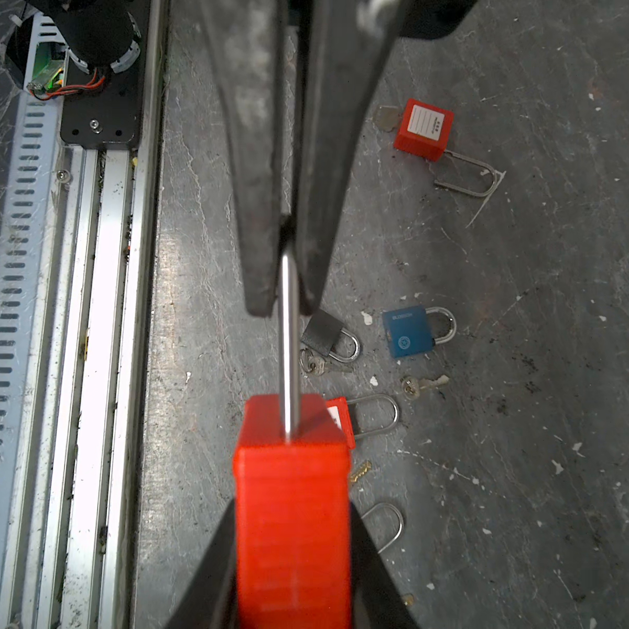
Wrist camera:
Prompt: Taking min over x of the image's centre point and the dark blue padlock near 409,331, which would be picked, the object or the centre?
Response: the centre

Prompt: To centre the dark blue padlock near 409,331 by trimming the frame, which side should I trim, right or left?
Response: left

